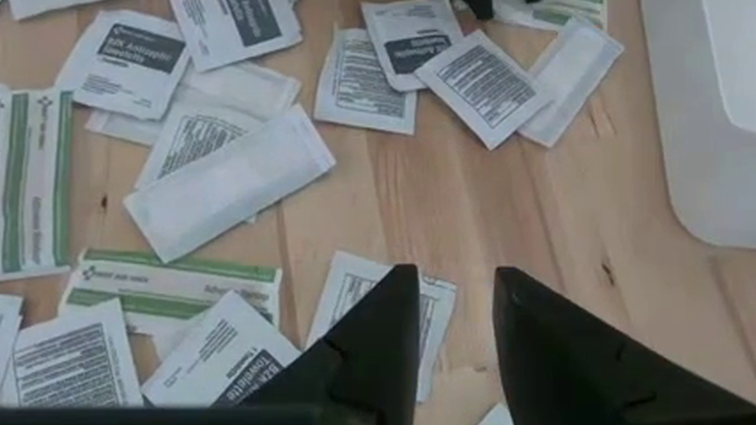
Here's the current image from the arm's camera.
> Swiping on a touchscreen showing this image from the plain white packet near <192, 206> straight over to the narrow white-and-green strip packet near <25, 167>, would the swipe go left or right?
left
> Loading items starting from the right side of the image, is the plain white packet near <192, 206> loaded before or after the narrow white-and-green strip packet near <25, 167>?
before
